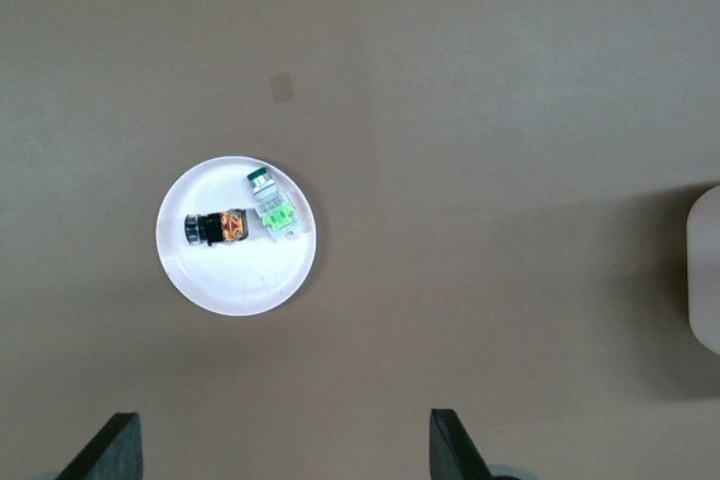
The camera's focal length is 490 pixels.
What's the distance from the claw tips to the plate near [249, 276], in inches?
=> 16.7
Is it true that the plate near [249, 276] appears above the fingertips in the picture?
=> yes
